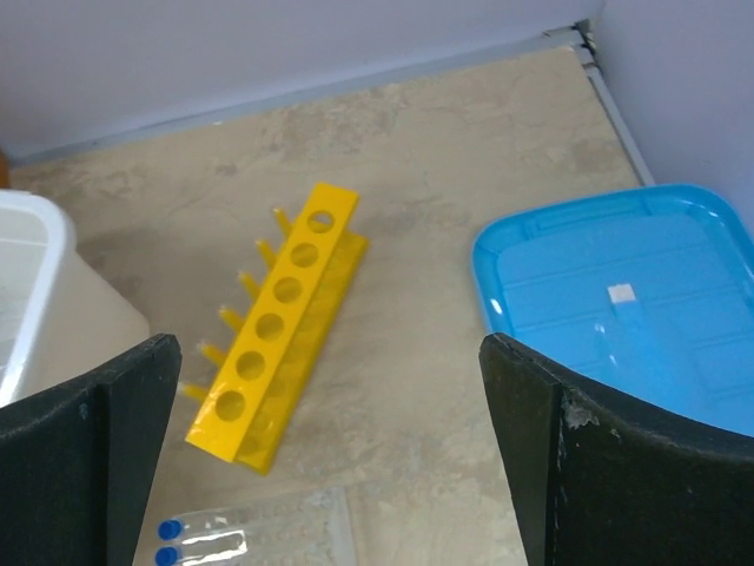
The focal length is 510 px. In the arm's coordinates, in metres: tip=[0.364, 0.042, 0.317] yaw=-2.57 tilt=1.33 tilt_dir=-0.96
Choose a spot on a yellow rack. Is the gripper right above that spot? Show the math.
Yellow rack: pixel (283, 321)
Where the gripper would land: (390, 461)
Error right in the image ≈ -0.070 m
Error up in the image ≈ 0.091 m
Image right, in the arm's axes = (cos(yaw), sin(yaw)) = (cos(-2.57), sin(-2.57)) = (-0.841, -0.541)
Image up, in the arm's axes = (-sin(yaw), cos(yaw)) = (0.541, -0.841)
Move = error right * image right + error up * image up = -0.070 * (-0.841, -0.541) + 0.091 * (0.541, -0.841) = (0.108, -0.039) m
Target = tip + move = (0.364, 0.042) + (0.108, -0.039) = (0.472, 0.003) m
Distance to move = sqrt(0.108^2 + (-0.039)^2) = 0.115 m
Lined up (within 0.02 m)? 0.115 >= 0.02, so no
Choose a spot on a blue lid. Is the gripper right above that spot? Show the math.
Blue lid: pixel (639, 313)
Where the gripper would land: (390, 461)
Error right in the image ≈ 0.218 m
Error up in the image ≈ 0.114 m
Image right, in the arm's axes = (cos(yaw), sin(yaw)) = (cos(-2.57), sin(-2.57)) = (-0.841, -0.541)
Image up, in the arm's axes = (-sin(yaw), cos(yaw)) = (0.541, -0.841)
Move = error right * image right + error up * image up = 0.218 * (-0.841, -0.541) + 0.114 * (0.541, -0.841) = (-0.122, -0.214) m
Target = tip + move = (0.364, 0.042) + (-0.122, -0.214) = (0.242, -0.172) m
Distance to move = sqrt((-0.122)^2 + (-0.214)^2) = 0.246 m
Lined up (within 0.02 m)? 0.246 >= 0.02, so no
